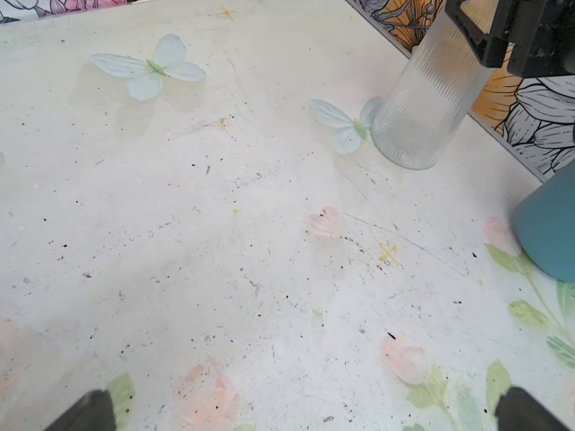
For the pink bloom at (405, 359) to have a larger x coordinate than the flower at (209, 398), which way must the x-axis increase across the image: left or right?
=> right
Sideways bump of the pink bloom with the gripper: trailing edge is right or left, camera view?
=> left
